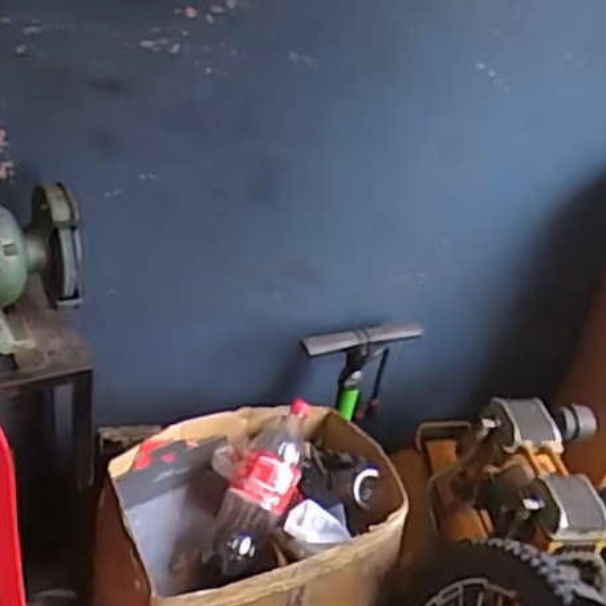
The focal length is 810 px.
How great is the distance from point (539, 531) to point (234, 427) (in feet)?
1.635

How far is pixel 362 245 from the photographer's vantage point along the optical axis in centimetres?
135.5

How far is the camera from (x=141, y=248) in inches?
48.84

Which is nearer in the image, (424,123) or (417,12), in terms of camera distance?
(417,12)

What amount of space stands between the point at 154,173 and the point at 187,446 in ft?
1.491

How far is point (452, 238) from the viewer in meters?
1.402

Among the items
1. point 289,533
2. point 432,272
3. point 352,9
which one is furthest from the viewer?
point 432,272

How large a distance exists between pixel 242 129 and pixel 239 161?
4.8cm

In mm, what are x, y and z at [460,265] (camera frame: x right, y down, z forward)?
(264, -63, 1418)

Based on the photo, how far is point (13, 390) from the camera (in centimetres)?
102.1

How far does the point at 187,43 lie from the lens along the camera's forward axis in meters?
1.070

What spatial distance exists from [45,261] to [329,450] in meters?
0.587

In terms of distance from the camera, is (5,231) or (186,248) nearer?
(5,231)

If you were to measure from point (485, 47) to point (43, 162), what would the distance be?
0.678 metres

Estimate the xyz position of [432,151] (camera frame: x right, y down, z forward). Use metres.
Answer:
(0.204, -0.242, 1.334)

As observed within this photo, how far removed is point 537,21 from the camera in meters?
1.245

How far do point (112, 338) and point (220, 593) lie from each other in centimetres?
48.1

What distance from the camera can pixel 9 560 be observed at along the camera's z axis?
3.367ft

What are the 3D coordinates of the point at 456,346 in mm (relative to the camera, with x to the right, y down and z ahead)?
(283, 83, 1553)

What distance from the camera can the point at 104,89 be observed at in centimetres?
107.7

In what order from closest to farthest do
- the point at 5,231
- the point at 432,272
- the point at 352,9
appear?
the point at 5,231 < the point at 352,9 < the point at 432,272

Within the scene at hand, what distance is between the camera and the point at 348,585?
4.012 feet
